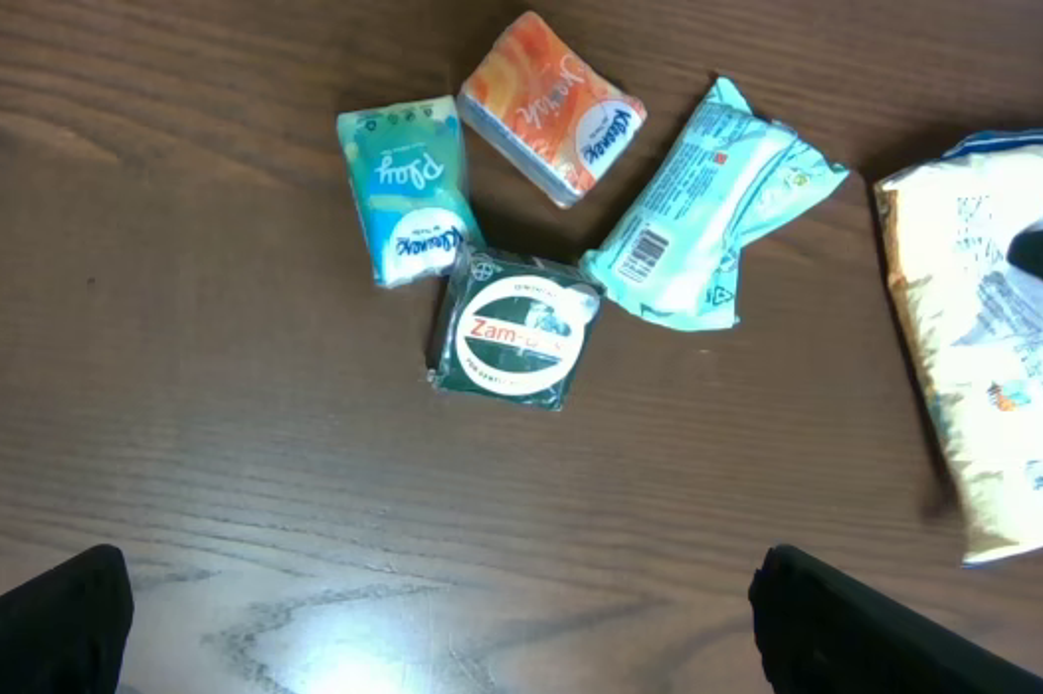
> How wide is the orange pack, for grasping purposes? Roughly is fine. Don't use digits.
Seven centimetres.
